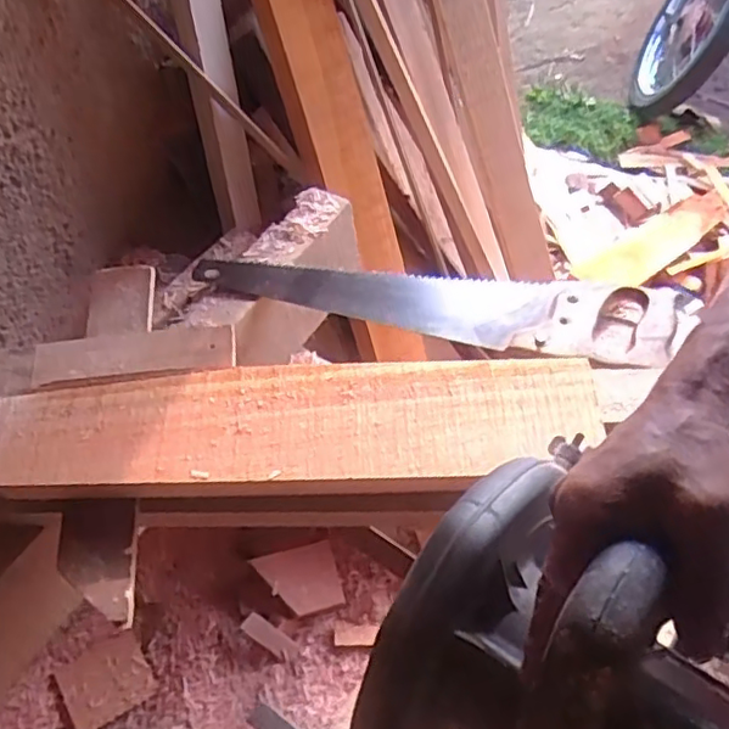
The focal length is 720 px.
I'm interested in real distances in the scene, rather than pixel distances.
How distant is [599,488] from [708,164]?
2.067m

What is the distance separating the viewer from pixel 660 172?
2032mm

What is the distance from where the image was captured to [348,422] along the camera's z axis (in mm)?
611

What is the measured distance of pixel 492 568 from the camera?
1.207 feet

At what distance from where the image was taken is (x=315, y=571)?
129.1 cm

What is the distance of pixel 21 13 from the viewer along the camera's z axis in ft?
2.415

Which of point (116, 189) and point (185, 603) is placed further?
point (185, 603)

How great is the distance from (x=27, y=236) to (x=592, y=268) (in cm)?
112.4

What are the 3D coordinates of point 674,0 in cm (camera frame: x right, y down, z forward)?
(96.1, -112.7, 220.8)

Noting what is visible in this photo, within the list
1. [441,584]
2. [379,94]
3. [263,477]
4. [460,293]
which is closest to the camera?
[441,584]

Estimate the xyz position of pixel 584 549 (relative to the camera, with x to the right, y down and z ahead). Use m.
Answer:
(0.100, 0.084, 0.332)

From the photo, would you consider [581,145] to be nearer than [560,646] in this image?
No

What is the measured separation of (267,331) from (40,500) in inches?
12.80

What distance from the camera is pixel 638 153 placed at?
2.163 meters

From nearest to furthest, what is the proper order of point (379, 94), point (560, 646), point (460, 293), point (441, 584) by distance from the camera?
point (560, 646) → point (441, 584) → point (460, 293) → point (379, 94)

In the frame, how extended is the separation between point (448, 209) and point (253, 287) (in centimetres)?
61.0

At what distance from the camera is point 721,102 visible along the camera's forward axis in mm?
2307

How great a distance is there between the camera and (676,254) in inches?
63.38

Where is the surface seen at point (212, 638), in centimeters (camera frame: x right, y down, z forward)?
(-25.7, 46.2, 123.8)

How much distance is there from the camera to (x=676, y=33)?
2180 millimetres

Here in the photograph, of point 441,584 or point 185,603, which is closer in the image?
point 441,584

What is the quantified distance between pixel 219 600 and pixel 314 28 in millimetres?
939

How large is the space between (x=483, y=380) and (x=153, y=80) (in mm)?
610
